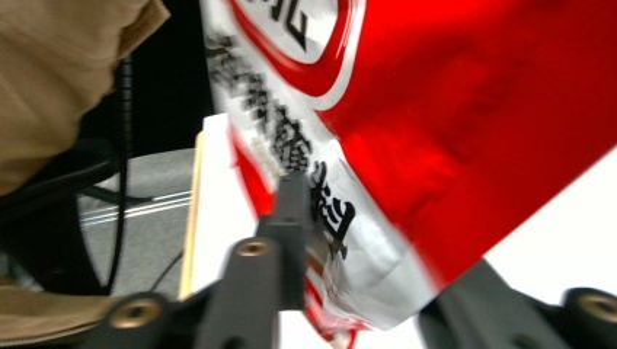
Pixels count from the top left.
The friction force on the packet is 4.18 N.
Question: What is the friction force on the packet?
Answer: The friction force on the packet is 4.18 N.

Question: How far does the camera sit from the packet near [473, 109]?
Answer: 2.0 in.

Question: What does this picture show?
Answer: A gripper is close to a shiny packet above a white surface, with part of a person in tan clothing to the left.

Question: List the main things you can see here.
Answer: Packet, gripper, table, floor, person's clothing

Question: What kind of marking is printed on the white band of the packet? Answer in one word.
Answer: Writing

